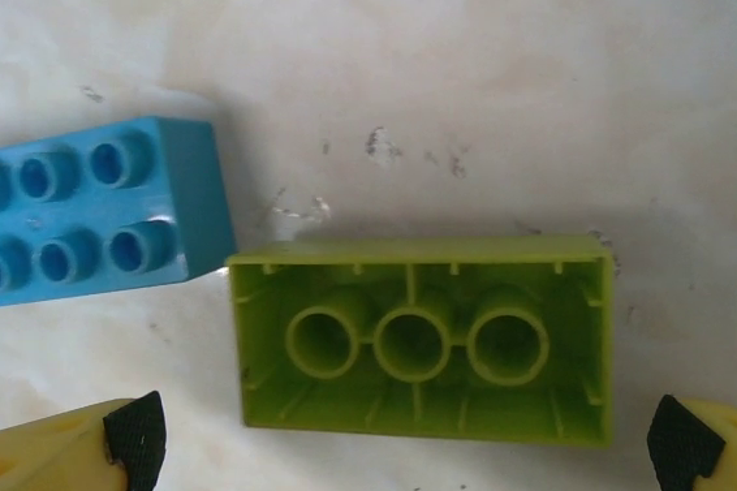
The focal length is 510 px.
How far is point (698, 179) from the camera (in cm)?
9.3
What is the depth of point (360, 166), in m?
0.106
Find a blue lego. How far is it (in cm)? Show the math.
Pixel: (102, 206)
Edges: (90, 128), (112, 291)
Span in pixels = sqrt((112 - 90)**2 + (291 - 128)**2) = 164 px
Real span ~ 3.2 cm
Depth = focal length * real span / span in pixels = 510 * 3.2 / 164 = 10.0 cm
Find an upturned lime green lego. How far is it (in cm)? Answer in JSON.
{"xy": [421, 343], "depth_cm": 9.6}
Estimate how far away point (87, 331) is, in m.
0.125
